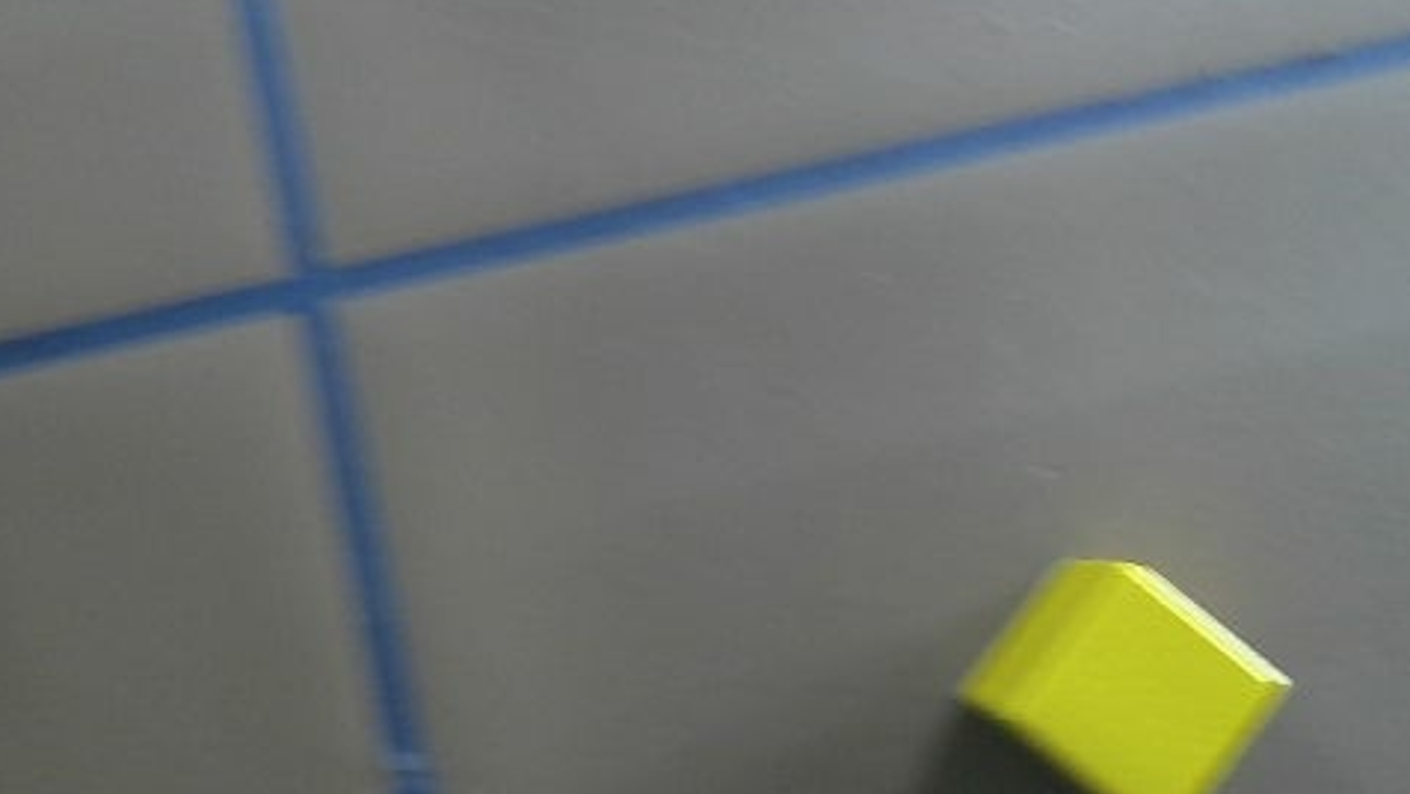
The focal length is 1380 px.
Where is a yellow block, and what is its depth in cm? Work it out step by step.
Pixel: (1115, 671)
Edges: (1022, 609), (1233, 763)
Apparent size = sqrt((1233 - 1022)^2 + (763 - 609)^2) = 261 px
True size ≈ 6.8 cm
Distance = focal length * true size / apparent size = 1380 * 6.8 / 261 = 36.0 cm
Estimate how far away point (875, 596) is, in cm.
38.4
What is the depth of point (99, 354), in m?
0.375
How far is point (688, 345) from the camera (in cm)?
38.6
